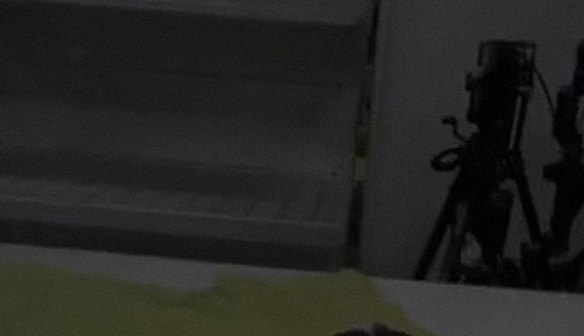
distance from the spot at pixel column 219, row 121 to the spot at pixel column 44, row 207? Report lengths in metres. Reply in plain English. The straight-line distance between the spot at pixel column 219, row 121 and the spot at pixel column 44, row 207 is 0.44 m.
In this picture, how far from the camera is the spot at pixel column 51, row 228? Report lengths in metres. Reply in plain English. The spot at pixel column 51, row 228 sits 1.37 m from the camera.
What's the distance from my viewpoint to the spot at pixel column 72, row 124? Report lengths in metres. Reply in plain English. From where the picture was taken, the spot at pixel column 72, row 124 is about 1.38 m away.
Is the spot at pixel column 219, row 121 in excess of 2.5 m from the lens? no
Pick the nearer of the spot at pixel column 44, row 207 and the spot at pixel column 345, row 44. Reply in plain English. Comparing how far the spot at pixel column 44, row 207 and the spot at pixel column 345, row 44 are from the camera, the nearer is the spot at pixel column 44, row 207.
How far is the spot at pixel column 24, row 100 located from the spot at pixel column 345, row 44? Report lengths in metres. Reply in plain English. The distance separating the spot at pixel column 24, row 100 and the spot at pixel column 345, row 44 is roughly 0.75 m.
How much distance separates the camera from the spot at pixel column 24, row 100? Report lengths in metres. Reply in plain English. Seen from the camera, the spot at pixel column 24, row 100 lies at a depth of 1.38 m.
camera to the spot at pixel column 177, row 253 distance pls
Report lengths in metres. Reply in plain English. The camera is separated from the spot at pixel column 177, row 253 by 1.36 m.
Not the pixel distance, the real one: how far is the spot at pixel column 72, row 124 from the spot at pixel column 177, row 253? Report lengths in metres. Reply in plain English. The straight-line distance between the spot at pixel column 72, row 124 and the spot at pixel column 177, row 253 is 0.38 m.
